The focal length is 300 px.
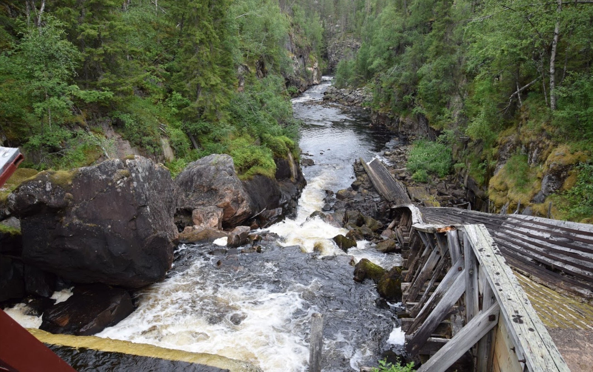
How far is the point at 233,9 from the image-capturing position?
2450cm

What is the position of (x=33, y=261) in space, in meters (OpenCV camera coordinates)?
(-7.26, 2.08, 8.31)

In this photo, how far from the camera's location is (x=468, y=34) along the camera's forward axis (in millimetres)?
17484

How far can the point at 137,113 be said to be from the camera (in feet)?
51.4

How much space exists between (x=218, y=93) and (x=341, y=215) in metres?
11.0

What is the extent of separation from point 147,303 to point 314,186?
1620 centimetres

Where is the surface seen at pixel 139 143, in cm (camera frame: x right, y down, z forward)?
(-811, -219, 1555)

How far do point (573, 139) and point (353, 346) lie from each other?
35.4 feet

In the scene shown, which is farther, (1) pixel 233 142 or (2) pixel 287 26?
(2) pixel 287 26

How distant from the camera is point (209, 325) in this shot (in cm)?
870

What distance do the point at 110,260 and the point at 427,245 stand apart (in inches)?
369

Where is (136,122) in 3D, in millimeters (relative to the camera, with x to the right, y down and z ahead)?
(-8215, -3270, 15477)

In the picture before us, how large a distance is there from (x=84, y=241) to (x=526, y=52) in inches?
747

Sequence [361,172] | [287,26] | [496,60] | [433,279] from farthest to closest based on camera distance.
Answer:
[287,26] > [361,172] > [496,60] > [433,279]

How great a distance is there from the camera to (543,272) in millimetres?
5242

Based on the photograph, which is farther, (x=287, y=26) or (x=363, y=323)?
(x=287, y=26)

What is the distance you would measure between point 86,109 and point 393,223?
16770 millimetres

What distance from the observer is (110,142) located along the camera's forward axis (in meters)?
12.9

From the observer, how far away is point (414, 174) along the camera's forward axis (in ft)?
74.7

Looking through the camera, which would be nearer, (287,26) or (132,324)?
(132,324)

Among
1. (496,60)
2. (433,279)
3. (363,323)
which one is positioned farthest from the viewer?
(496,60)

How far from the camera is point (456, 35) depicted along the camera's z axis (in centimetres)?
2792

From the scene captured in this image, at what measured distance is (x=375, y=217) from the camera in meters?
19.2
